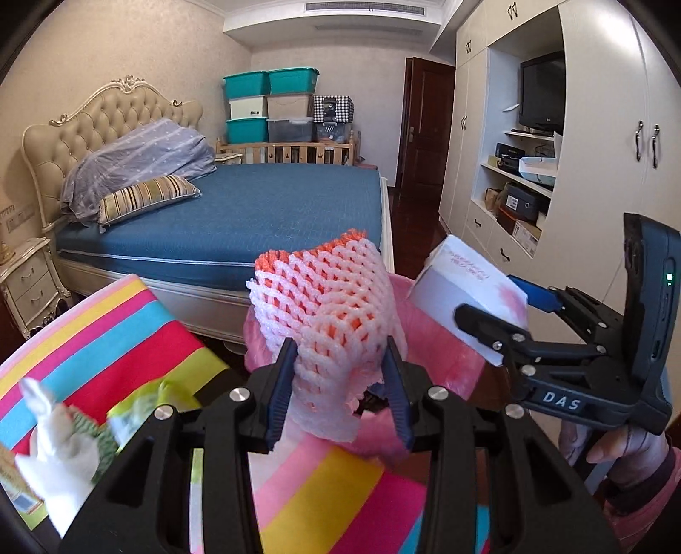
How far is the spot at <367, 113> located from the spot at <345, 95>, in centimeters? 41.4 centimeters.
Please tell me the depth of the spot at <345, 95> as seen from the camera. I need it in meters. 3.111 meters.
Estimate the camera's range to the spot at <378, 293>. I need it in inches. 5.5 inches.
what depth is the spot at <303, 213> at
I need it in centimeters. 97.3 centimeters.
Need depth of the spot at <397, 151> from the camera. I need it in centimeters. 346.1 centimeters.
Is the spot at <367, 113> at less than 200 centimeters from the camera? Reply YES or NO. NO.
